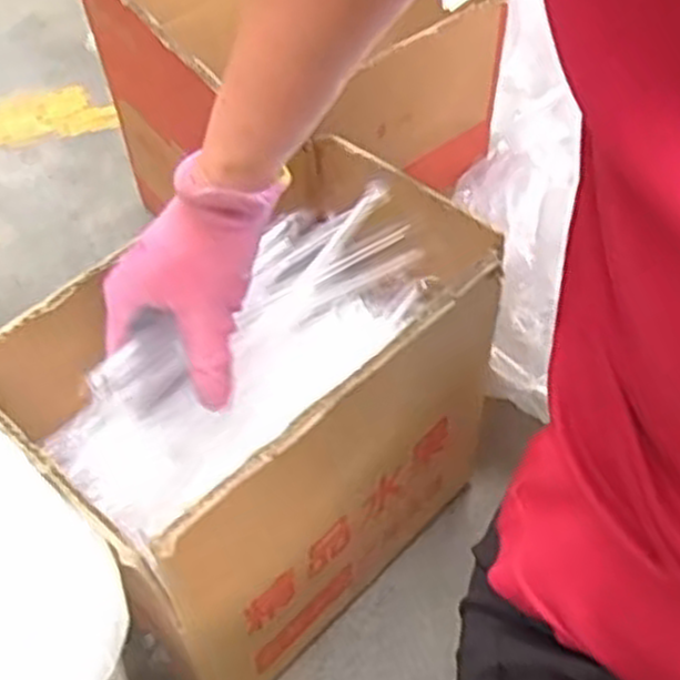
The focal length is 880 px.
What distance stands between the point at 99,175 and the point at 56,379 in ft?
1.711

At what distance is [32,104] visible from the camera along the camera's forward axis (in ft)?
3.530

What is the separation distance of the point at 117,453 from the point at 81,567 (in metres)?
0.088

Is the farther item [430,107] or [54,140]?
[54,140]

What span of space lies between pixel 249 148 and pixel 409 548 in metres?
0.384

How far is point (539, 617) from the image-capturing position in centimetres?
35.3

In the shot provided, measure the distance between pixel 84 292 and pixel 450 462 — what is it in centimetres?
30.0

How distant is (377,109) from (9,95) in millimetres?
655

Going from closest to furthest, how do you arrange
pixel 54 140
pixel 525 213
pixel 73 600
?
pixel 73 600, pixel 525 213, pixel 54 140

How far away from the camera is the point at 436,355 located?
1.742ft

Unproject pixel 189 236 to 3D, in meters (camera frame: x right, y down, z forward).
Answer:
(-0.077, -0.053, 0.451)

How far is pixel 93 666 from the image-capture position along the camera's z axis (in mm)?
403

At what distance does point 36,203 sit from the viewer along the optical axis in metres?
0.961

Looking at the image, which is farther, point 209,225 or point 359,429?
point 359,429

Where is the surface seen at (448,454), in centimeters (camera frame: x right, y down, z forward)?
(8.0, 8.4, 64.5)

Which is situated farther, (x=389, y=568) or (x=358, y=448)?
(x=389, y=568)

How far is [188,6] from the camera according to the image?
0.871m

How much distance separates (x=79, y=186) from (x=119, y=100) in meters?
0.191

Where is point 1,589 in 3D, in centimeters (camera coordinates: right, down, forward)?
(-17.4, 12.9, 44.6)

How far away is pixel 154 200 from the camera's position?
2.950 ft

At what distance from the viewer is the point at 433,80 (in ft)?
2.184

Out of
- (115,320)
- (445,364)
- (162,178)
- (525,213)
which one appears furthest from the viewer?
(162,178)

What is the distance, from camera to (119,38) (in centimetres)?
76.3
